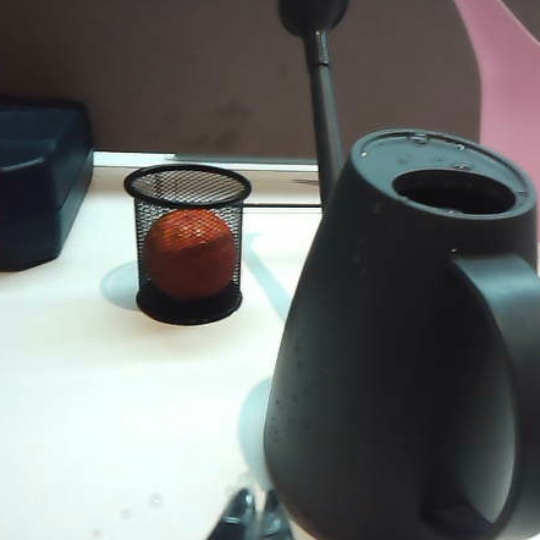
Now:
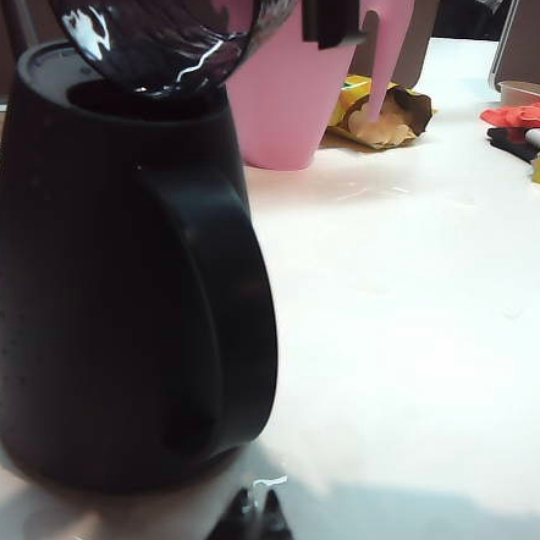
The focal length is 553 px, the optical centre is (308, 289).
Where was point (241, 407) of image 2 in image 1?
[529, 506]
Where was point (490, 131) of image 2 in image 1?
out of view
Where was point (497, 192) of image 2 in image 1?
out of view
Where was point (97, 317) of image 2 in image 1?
[386, 383]
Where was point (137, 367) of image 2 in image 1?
[413, 436]
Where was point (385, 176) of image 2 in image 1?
out of view
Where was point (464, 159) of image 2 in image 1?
out of view
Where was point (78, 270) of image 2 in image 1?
[379, 339]
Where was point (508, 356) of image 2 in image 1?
out of view
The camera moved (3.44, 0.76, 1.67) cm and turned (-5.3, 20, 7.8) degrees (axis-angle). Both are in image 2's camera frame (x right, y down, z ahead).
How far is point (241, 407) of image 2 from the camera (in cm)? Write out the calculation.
Same point in image 1: (529, 506)
Lens distortion: small
Corrected for the turn = (529, 506) rotated by (5.3, -20, -7.8) degrees = (343, 419)
Shift in x = 343 - 241 = 102 px
Pixels from centre = 343 - 308 = 35 px
Depth = (focal length × move right - pixels from centre × move ahead) / shift = (553 × 3.44 - 35 × 1.67) / 102 = (1902.32 - 58.45) / 102 = 1843.87 / 102 = 18.1 cm
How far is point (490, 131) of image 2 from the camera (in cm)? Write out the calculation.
Same point in image 1: out of view, so can't triangulate
Depth ≈ 88.3 cm
